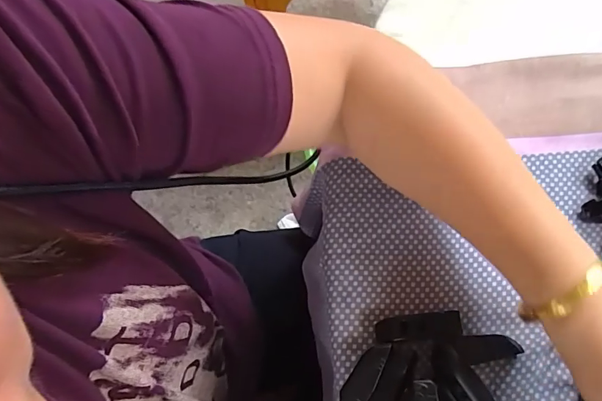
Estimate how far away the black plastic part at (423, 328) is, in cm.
28.6
